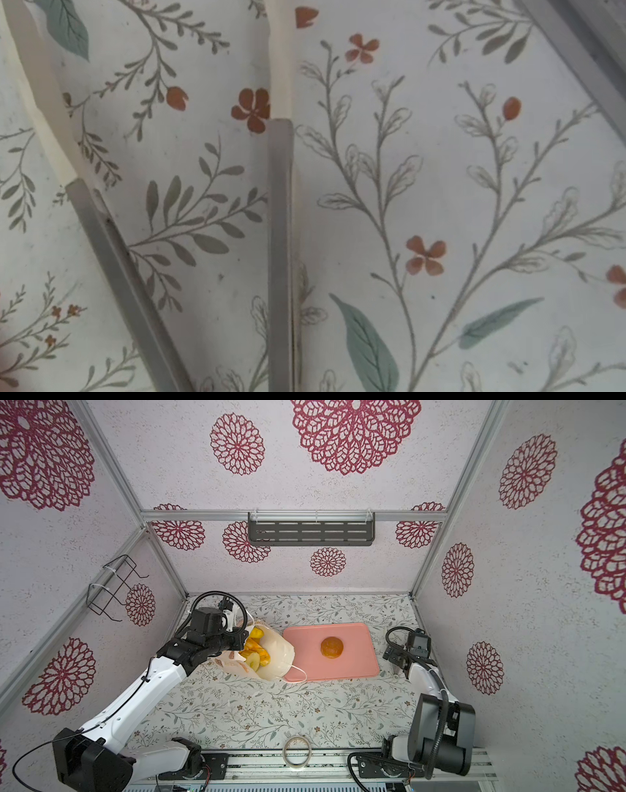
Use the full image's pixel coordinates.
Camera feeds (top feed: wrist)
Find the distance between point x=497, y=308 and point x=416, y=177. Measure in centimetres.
About 4.9 centimetres apart.

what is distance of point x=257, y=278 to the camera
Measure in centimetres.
Around 17.5 centimetres.

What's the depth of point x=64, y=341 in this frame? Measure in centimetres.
Close to 16.6 centimetres.

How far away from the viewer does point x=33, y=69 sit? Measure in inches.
Approximately 6.9 inches.

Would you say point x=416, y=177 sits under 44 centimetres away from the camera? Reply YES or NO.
YES

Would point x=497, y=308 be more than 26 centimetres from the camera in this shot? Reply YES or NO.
NO

